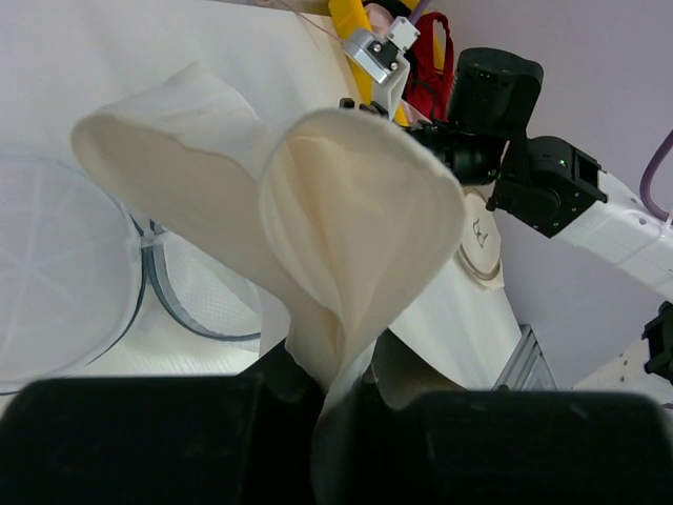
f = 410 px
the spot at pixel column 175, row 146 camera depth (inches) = 3.2
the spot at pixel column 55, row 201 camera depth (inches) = 12.9
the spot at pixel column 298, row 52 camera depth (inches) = 23.3
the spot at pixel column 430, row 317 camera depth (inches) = 26.0
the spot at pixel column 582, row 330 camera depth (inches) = 33.7
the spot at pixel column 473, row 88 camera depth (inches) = 13.1
